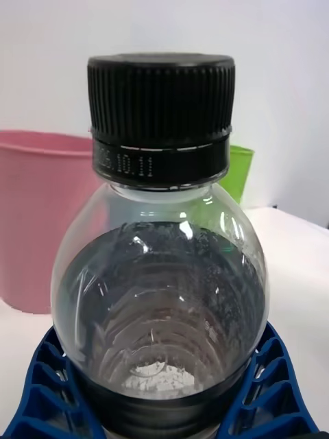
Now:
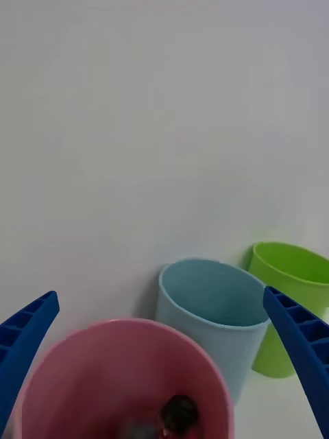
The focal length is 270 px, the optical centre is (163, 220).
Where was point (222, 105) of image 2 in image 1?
out of view
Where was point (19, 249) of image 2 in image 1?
out of view
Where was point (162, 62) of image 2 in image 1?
out of view
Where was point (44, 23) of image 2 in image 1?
out of view
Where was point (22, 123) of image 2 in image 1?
out of view
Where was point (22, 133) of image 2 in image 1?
out of view
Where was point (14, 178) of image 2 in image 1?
out of view
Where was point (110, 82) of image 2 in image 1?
out of view
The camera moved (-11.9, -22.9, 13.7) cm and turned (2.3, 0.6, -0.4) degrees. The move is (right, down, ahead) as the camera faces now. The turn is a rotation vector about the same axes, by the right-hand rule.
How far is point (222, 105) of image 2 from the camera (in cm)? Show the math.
Same point in image 1: out of view, so can't triangulate
Depth by eye ≈ 36.8 cm
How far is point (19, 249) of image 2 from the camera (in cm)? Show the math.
Same point in image 1: out of view, so can't triangulate
Depth by eye ≈ 28.2 cm
